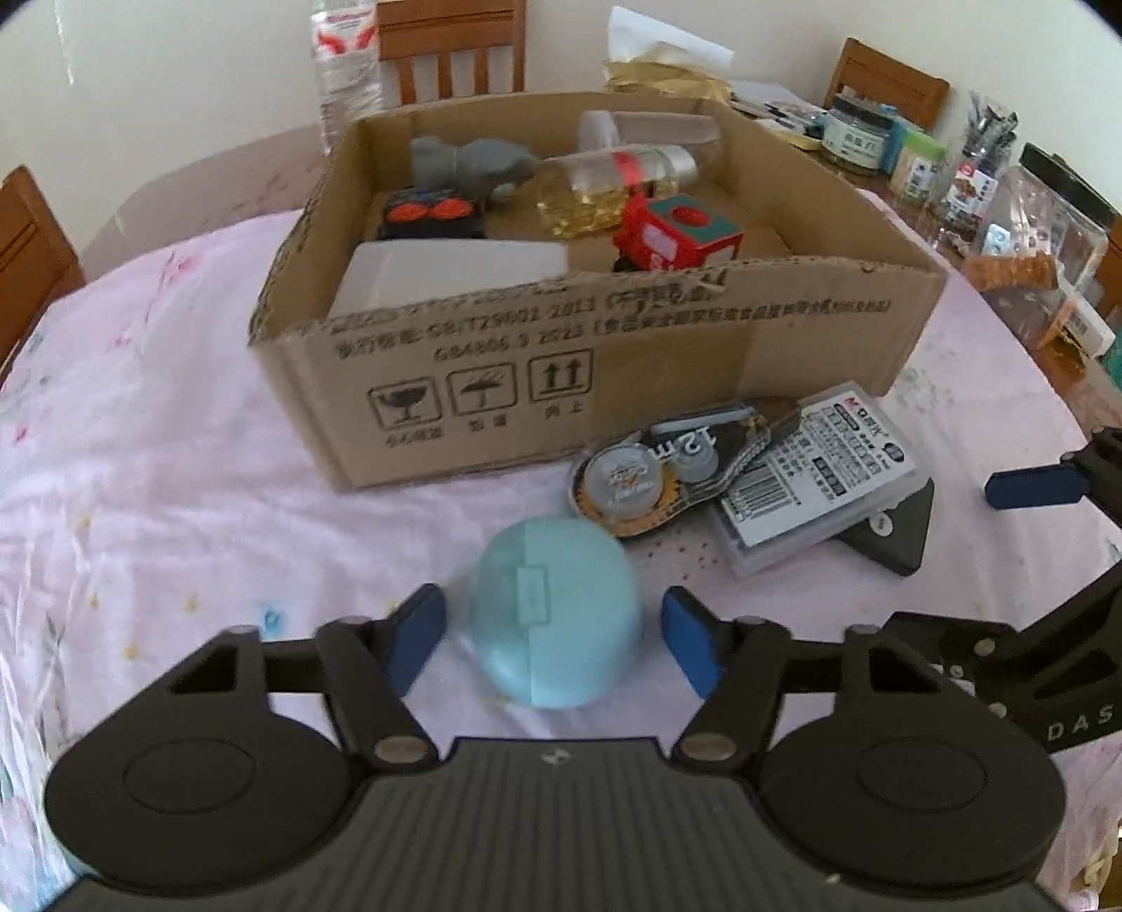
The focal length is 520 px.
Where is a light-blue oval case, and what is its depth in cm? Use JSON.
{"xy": [555, 610], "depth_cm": 13.5}
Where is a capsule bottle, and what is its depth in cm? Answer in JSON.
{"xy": [611, 186], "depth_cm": 23.7}
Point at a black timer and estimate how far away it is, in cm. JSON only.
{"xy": [898, 526], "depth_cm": 16.9}
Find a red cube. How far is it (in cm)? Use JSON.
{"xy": [677, 235], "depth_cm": 18.1}
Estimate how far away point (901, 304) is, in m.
0.160
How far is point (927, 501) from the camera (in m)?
0.177
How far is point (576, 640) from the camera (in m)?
0.132
